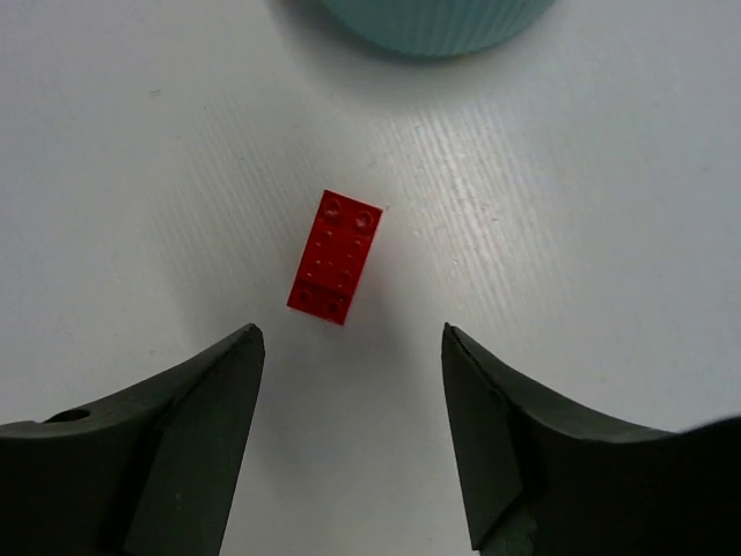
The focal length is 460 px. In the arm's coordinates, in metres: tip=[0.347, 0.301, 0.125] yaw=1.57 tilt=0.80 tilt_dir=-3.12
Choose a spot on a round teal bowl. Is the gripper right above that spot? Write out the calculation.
Round teal bowl: pixel (418, 28)
Where the gripper would land: (363, 298)
Offset right in the image ≈ 0.022 m
Offset up in the image ≈ 0.114 m
Image right, in the arm's axes = (cos(yaw), sin(yaw)) = (cos(1.57), sin(1.57)) = (0.001, 1.000)
Image up, in the arm's axes = (-sin(yaw), cos(yaw)) = (-1.000, 0.001)
Move = offset right * image right + offset up * image up = 0.022 * (0.001, 1.000) + 0.114 * (-1.000, 0.001) = (-0.114, 0.022) m
Target = tip + move = (0.347, 0.301) + (-0.114, 0.022) = (0.233, 0.323) m
Distance to move = sqrt((-0.114)^2 + 0.022^2) = 0.116 m
Lined up (within 0.02 m)? 0.116 >= 0.02, so no
